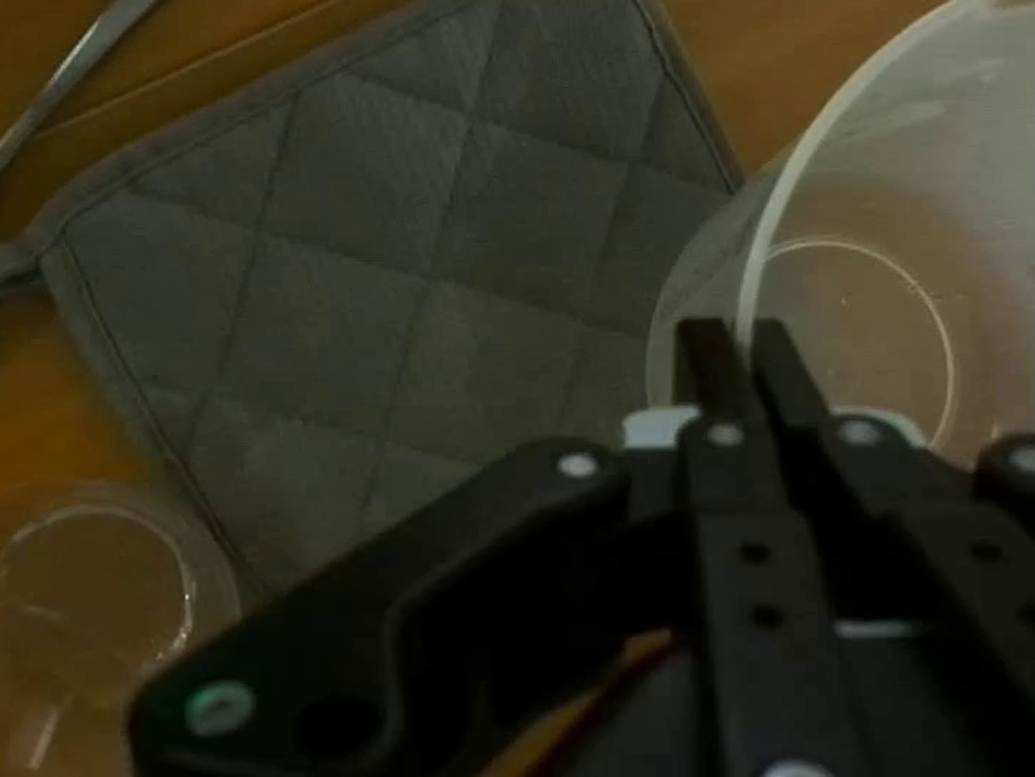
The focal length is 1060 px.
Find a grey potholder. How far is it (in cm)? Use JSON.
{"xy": [379, 225], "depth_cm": 33.2}
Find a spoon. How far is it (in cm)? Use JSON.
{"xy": [29, 125], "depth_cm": 31.2}
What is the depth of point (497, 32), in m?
0.34
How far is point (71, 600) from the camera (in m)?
0.32
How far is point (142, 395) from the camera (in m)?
0.32
